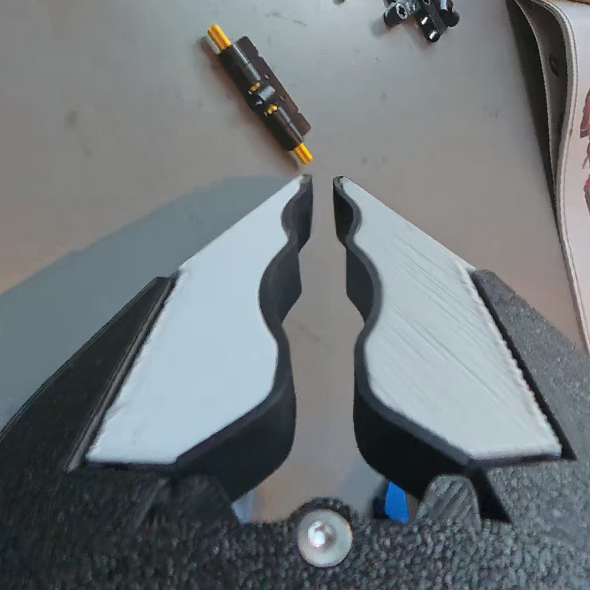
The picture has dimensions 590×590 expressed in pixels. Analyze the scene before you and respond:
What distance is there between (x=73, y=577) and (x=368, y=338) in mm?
51

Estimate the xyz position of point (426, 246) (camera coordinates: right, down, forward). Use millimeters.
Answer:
(29, -11, 102)

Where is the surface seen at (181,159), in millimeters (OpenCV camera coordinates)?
(-35, -43, 147)

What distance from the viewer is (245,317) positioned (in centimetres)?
8.7

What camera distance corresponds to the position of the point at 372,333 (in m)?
0.08

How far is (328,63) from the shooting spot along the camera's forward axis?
0.600ft

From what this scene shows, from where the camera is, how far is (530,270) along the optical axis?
27.1 cm

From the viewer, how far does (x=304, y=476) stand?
173mm

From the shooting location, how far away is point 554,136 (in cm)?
28.0

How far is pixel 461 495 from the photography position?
0.06 m

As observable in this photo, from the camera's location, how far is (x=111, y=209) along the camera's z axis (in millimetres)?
135

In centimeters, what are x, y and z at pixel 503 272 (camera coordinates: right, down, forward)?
(11.4, -1.3, 25.4)

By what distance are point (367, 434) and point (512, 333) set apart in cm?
3.0

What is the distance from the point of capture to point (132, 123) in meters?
0.14
